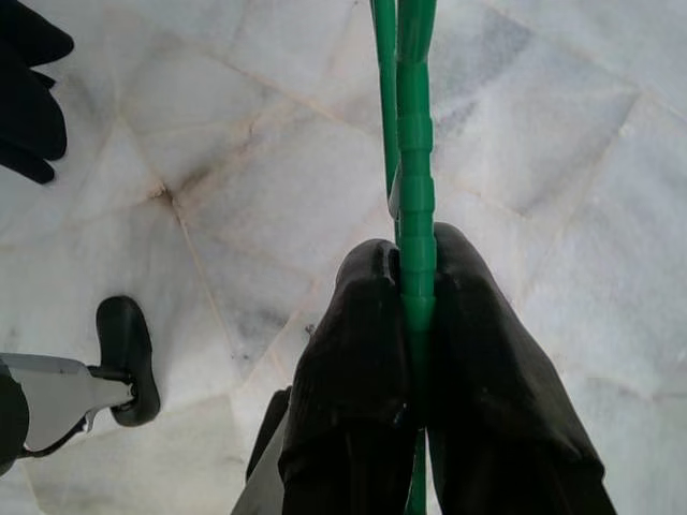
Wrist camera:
| the surface at [126, 494] distance from lens (cm) | 66.5 |
| point-to-point distance the surface at [457, 96]–the surface at [249, 364] (cm) | 51.0 |
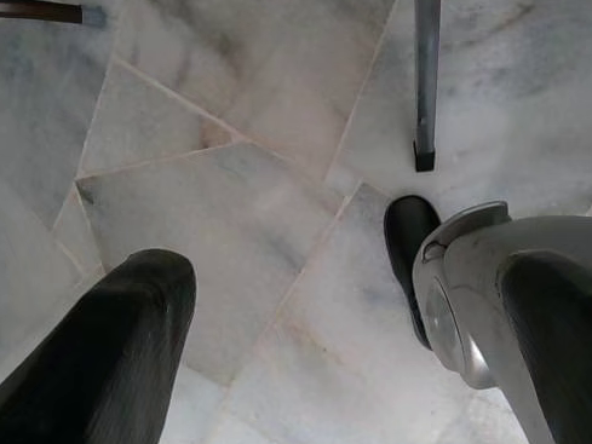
| the surface at [425, 186] distance from lens (cm) | 59.1 |
| point-to-point distance the surface at [90, 271]–the surface at [159, 178] (cm) | 16.4 |
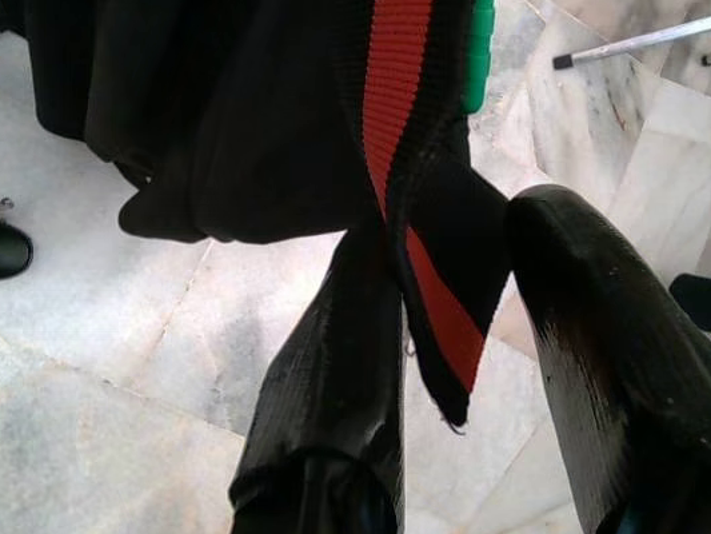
| the surface at [492, 294] distance from lens (cm) | 9.0 |
| point-to-point distance the surface at [48, 342]–the surface at [492, 294] (cm) | 70.2 |
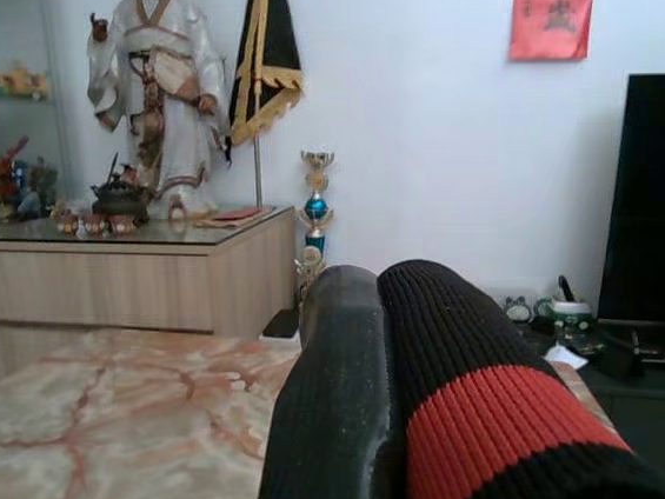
| the surface at [572, 333] distance from lens (cm) | 115.2 |
| point-to-point distance the surface at [253, 443]–the surface at [161, 34] (cm) | 93.4 |
